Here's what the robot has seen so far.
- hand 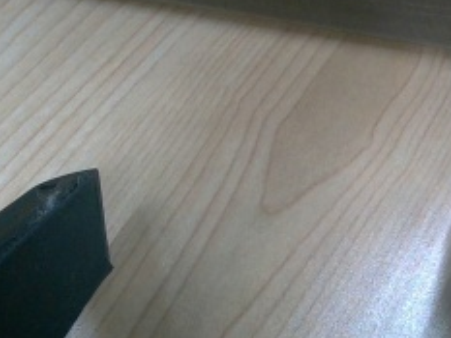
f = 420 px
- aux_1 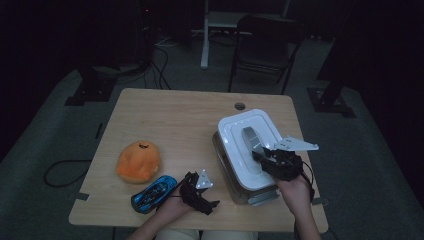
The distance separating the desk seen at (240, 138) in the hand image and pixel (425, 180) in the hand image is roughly 4.9 centimeters.
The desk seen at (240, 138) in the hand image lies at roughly 11.2 centimeters from the camera.
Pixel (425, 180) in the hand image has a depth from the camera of 10.3 centimeters.
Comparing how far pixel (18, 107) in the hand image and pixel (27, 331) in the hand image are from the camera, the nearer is pixel (27, 331) in the hand image.
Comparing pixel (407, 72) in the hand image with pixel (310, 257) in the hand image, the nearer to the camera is pixel (310, 257) in the hand image.
